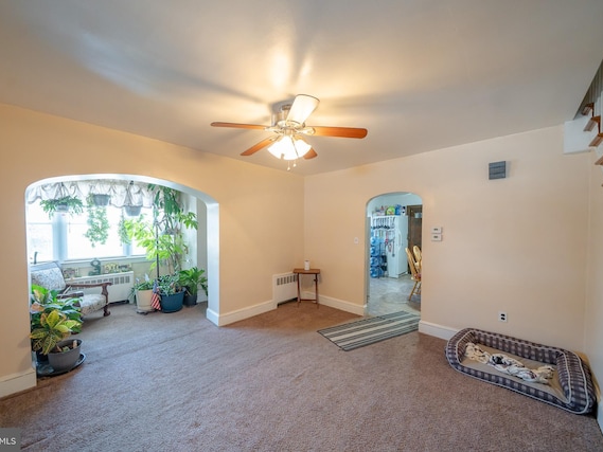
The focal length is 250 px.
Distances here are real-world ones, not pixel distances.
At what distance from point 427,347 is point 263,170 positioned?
331 cm

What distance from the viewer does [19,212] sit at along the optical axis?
6.64 feet

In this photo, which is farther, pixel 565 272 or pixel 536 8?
pixel 565 272

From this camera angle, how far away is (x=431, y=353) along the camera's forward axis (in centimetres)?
294

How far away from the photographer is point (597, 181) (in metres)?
2.38

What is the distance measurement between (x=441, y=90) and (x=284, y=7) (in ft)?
4.32

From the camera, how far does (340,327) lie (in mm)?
3569

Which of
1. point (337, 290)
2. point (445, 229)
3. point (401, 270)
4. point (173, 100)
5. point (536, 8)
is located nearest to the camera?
point (536, 8)

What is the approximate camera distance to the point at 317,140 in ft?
9.49

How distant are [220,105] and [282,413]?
8.10 ft

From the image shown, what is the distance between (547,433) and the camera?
6.11 feet

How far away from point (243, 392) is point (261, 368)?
37cm

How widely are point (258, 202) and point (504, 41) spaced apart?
127 inches

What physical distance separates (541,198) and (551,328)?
1317 mm

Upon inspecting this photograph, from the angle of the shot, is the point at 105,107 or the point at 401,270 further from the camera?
the point at 401,270

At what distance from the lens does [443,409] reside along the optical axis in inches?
80.7

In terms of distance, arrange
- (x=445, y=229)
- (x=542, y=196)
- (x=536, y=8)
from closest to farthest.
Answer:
(x=536, y=8), (x=542, y=196), (x=445, y=229)

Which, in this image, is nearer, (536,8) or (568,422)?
(536,8)

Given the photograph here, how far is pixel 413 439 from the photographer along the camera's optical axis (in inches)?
68.8

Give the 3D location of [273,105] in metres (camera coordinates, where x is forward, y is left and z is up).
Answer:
(2.03, 0.23, 0.98)

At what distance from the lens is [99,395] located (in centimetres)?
201

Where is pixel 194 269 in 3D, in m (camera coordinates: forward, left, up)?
(4.55, 2.01, -0.81)

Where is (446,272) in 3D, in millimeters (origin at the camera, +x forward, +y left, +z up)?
(3298, -1812, -587)
